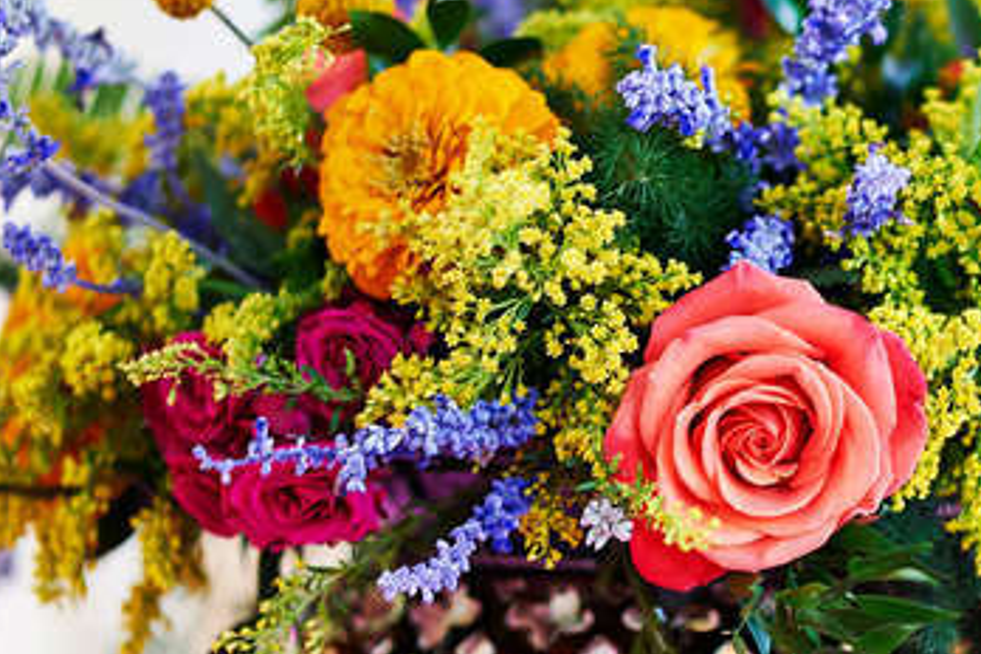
<question>Could you estimate how far the bouquet of mixed flowers at column 708, row 297 is from the camera? In millimeters, please. Return JSON.</question>
<answer>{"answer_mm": 735}</answer>
<question>So is the purple lavender sprig at column 387, row 443 further from the camera than 1700 mm, would you say? Return JSON.</question>
<answer>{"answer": false}</answer>
<question>Find the distance between point column 291, row 424 and the camera. In millimeters, please. Return JSON.</question>
<answer>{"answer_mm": 754}</answer>
<question>Let me know the depth of point column 15, row 370. In millimeters, please. Return JSON.</question>
<answer>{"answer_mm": 800}</answer>
<question>How far off is point column 255, row 252 from whoever took this picture? In millimeters, please. Return JSON.</question>
<answer>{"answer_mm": 800}</answer>
<question>So how far is the bouquet of mixed flowers at column 708, row 297 from the purple lavender sprig at column 387, row 443? In millimeters, please. Return JSON.</question>
<answer>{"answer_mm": 69}</answer>
